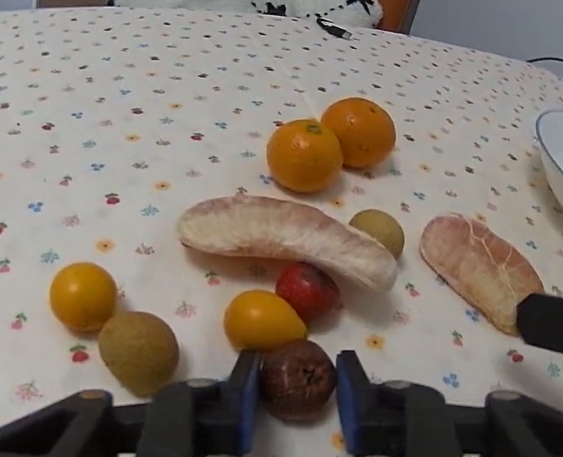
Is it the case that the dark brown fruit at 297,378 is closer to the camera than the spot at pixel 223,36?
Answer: yes
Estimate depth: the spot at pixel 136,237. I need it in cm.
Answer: 21.4 cm
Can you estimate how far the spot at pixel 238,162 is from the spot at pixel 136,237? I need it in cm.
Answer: 8.2 cm
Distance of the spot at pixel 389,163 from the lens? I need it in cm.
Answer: 30.4 cm
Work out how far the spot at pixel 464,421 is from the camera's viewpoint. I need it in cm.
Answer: 9.5 cm
